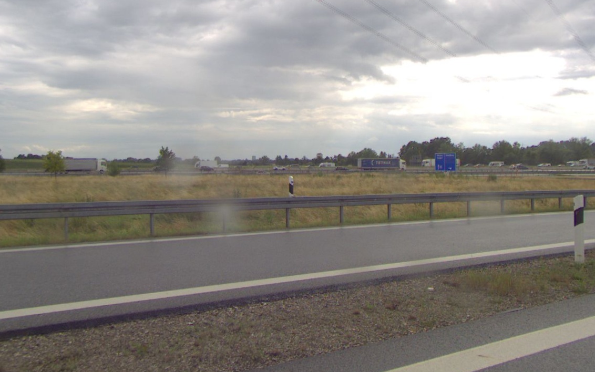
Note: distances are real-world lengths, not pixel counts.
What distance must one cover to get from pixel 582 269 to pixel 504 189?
13.1 m

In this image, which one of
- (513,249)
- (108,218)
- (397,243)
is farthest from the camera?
(108,218)

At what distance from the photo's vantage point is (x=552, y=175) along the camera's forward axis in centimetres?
872

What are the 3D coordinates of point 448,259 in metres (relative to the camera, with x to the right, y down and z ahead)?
(2.29, 1.07, 8.38)

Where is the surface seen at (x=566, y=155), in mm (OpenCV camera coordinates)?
(4167, -474, 8624)

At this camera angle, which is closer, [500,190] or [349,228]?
[349,228]

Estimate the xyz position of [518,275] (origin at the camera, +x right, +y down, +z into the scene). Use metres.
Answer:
(2.81, 1.09, 7.10)

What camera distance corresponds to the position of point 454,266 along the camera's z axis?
7.57 m

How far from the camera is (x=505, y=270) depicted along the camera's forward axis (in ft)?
24.4

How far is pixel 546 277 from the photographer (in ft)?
24.2

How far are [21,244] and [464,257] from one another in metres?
7.89

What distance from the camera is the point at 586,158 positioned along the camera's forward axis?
8.57 m

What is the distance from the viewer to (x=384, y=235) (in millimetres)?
11299

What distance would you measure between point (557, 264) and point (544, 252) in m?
0.80

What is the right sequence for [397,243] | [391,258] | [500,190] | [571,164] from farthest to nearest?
[500,190], [397,243], [571,164], [391,258]

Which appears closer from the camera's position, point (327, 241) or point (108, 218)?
point (327, 241)

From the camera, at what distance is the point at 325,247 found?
9.30m

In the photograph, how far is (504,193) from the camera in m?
20.7

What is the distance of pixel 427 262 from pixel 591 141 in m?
3.12

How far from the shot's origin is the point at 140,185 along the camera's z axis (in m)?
50.1

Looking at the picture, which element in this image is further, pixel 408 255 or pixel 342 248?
pixel 342 248

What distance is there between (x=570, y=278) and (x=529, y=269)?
0.62 metres

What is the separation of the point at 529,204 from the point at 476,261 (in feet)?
49.8
